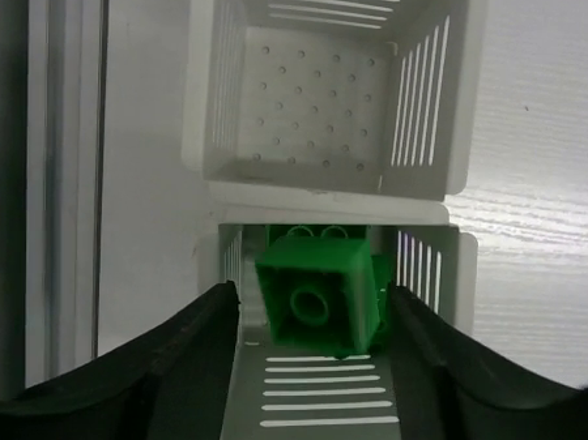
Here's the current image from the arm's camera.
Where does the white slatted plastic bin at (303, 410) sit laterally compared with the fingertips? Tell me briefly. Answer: 4 millimeters to the left or so.
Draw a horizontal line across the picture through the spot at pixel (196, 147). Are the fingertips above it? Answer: No.
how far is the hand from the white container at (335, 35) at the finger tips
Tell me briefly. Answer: It's 149 millimeters.
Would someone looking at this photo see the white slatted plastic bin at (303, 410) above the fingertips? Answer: No.
